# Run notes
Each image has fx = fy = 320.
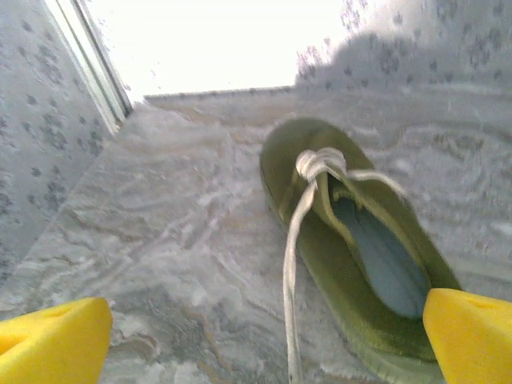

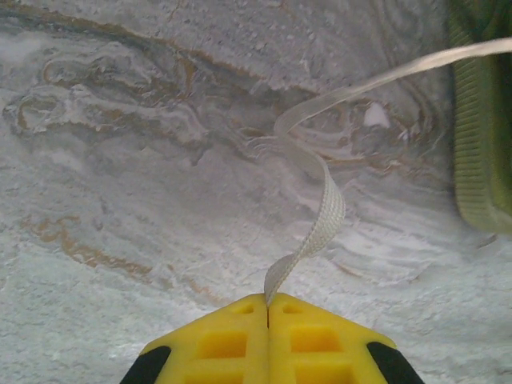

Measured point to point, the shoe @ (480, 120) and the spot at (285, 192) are 14.4 cm apart.
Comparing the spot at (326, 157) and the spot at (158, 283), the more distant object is the spot at (326, 157).
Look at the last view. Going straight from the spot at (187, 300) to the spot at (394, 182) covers 16.6 cm.
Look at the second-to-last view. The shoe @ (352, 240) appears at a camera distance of 21.9 cm.
